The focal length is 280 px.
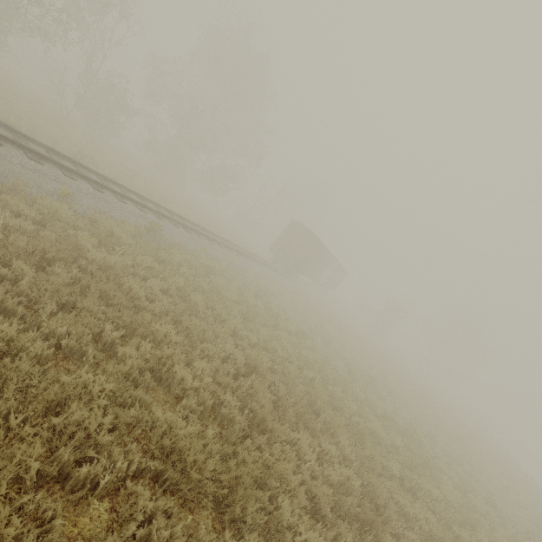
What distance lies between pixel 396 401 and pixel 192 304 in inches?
513

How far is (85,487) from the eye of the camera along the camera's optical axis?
2943 millimetres

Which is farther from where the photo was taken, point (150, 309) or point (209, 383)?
point (150, 309)

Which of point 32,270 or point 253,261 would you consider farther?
point 253,261

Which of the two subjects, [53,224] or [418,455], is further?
[418,455]

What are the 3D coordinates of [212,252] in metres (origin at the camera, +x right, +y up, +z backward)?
(-3.20, 1.00, -15.29)

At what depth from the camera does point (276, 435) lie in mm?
5538

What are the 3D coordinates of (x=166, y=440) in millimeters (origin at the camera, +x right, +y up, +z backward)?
(-1333, -2178, -3552)

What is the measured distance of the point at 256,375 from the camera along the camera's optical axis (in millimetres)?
7202

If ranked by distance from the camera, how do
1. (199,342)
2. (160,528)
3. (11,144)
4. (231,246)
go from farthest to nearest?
(231,246) > (11,144) > (199,342) > (160,528)

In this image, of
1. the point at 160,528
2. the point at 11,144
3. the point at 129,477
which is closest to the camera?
the point at 160,528

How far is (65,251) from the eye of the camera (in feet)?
18.9

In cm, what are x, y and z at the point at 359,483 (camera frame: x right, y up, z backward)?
(183, -438, -572)

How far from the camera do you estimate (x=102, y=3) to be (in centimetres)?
1857

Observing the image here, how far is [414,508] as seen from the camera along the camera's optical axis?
20.7ft

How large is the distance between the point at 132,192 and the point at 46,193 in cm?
568

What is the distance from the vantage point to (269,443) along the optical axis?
537cm

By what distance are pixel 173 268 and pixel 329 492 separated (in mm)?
7130

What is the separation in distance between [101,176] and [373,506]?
1433 centimetres

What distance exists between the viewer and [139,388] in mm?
4479

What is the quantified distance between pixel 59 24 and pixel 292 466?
25137mm
